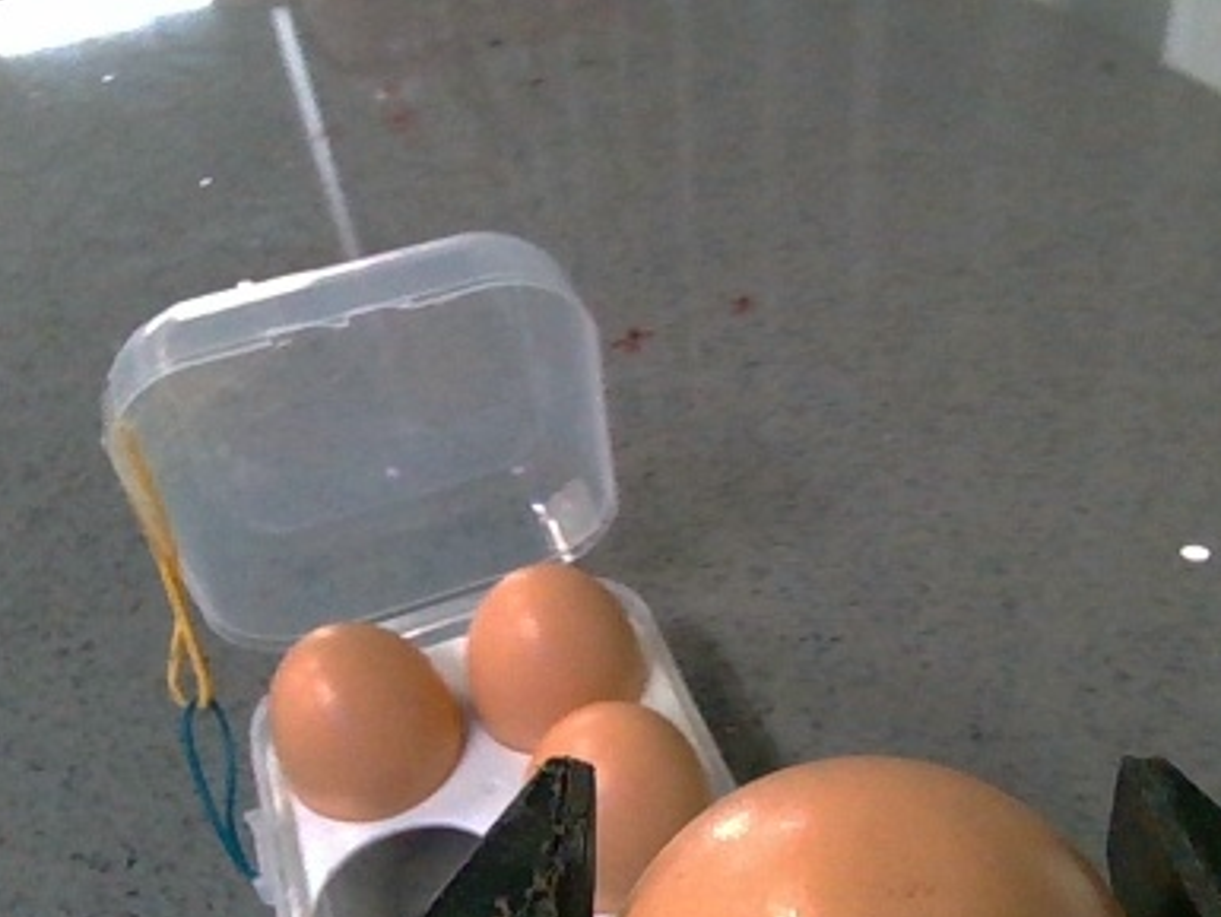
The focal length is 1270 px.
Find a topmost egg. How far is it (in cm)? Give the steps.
Location: (556, 648)
Edges: (470, 687), (623, 611)
Span in the image = √((623 - 470)² + (687 - 611)²) = 171 px
Actual span ≈ 3.9 cm
Depth = focal length × actual span / span in the image = 1270 × 3.9 / 171 = 29.0 cm
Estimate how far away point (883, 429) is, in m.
0.422
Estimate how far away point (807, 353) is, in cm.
45.7
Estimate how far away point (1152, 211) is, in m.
0.521
